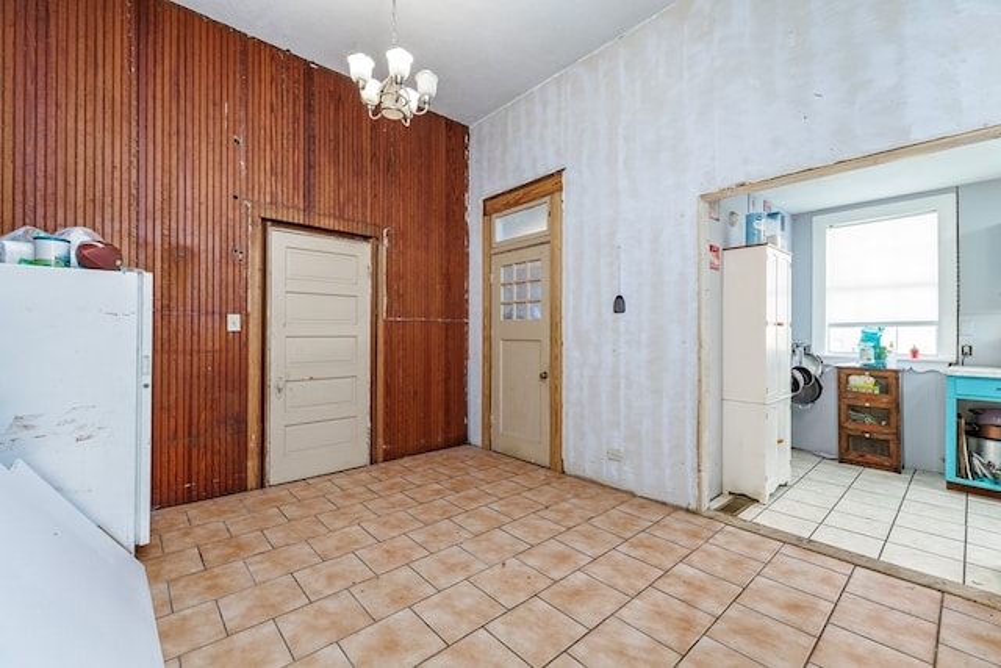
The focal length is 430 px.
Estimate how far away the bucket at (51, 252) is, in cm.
218.9
